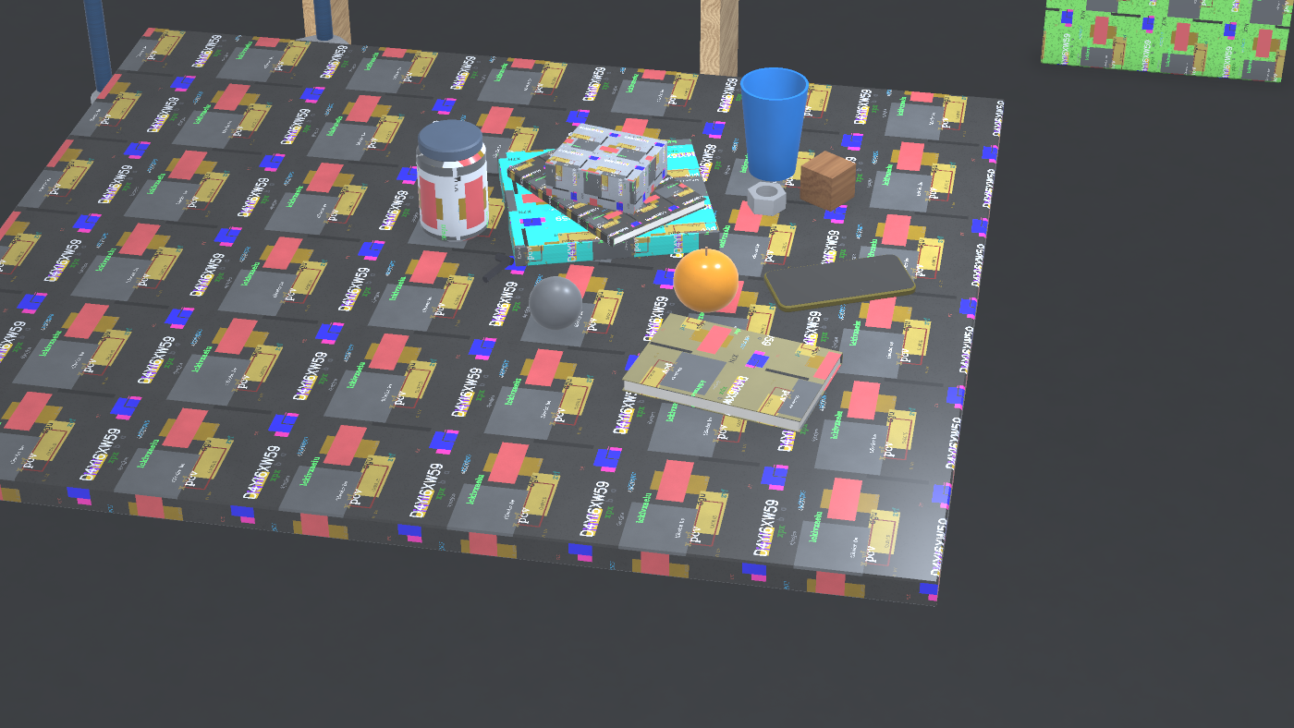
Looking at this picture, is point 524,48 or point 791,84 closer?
point 791,84

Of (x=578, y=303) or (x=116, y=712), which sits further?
(x=116, y=712)

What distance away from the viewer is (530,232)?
2802 mm

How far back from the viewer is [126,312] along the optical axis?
2720 millimetres

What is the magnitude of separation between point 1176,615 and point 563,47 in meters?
2.02

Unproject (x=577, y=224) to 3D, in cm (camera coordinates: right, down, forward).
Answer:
(-7.7, -15.5, 281.6)

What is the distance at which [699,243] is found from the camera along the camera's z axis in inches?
110.54

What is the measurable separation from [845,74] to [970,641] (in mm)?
1721

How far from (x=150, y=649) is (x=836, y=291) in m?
1.41

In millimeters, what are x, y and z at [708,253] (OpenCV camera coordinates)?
(65, -117, 2692)

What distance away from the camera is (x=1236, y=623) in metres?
3.72

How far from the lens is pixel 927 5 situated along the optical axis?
5.34 m

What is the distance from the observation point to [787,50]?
5.18 meters

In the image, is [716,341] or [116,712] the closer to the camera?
[716,341]

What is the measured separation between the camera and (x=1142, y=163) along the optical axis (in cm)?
480.2

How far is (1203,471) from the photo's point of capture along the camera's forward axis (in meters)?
4.02

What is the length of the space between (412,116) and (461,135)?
29.1cm
